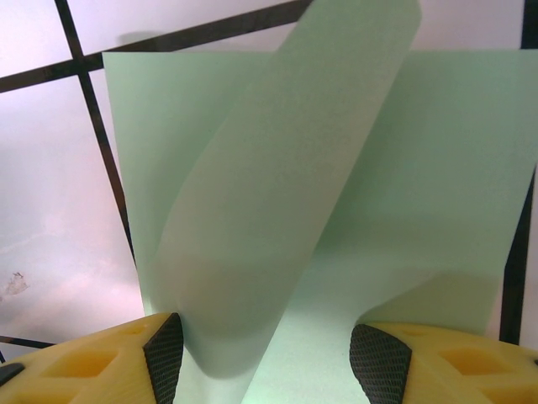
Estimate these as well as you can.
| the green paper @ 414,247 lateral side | right |
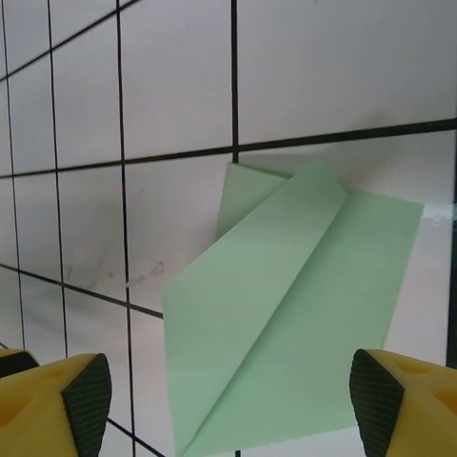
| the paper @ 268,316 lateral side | right |
